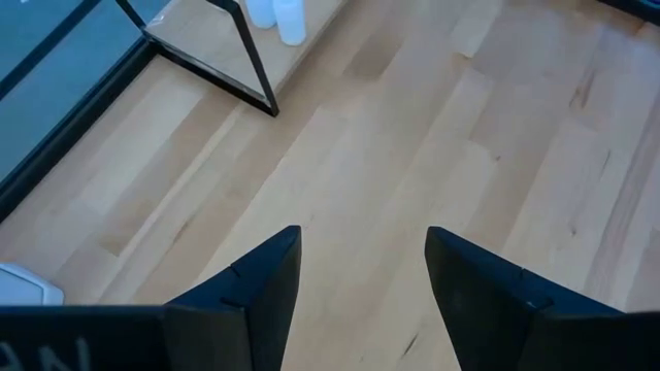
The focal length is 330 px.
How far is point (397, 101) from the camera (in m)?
0.44
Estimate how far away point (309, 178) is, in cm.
41.3
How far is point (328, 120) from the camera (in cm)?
43.6
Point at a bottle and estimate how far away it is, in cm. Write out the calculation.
Location: (290, 19)
Edge pixels: (277, 23), (304, 22)
Apparent size = sqrt((304 - 277)^2 + (23 - 22)^2) = 27 px
Actual size: about 3.1 cm
Distance from the camera = focal length * actual size / apparent size = 330 * 3.1 / 27 = 37.9 cm
